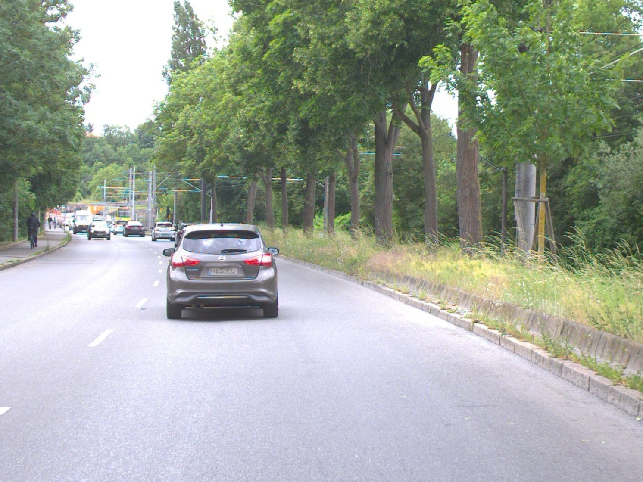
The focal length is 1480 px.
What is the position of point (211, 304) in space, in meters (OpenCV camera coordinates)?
(-1.66, 0.96, 22.45)

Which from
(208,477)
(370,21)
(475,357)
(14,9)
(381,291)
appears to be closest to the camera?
(208,477)

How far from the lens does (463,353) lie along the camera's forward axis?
1711cm

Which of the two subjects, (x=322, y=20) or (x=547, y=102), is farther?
(x=322, y=20)

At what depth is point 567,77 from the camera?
92.2ft

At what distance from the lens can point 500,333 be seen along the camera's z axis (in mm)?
19129

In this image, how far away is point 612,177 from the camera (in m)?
67.5

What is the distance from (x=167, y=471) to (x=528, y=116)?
69.3 feet

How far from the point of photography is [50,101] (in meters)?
69.7

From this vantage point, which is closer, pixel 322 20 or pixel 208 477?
pixel 208 477

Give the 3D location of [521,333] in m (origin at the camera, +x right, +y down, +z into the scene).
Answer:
(2.45, 1.12, 18.07)

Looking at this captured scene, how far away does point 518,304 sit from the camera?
20.5m

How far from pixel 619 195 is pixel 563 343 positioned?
50.7 m

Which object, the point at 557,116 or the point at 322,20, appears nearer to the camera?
the point at 557,116

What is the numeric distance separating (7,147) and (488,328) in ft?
153

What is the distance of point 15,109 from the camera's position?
210 feet

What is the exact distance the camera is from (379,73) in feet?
122

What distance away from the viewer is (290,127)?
51163 mm

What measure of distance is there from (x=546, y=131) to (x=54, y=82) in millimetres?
41285

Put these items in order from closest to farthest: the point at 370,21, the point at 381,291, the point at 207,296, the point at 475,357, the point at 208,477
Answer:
1. the point at 208,477
2. the point at 475,357
3. the point at 207,296
4. the point at 381,291
5. the point at 370,21

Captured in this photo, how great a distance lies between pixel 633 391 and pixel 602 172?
2249 inches

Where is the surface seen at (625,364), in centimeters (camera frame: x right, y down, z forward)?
(291, 118, 1414)

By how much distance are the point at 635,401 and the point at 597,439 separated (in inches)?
60.9
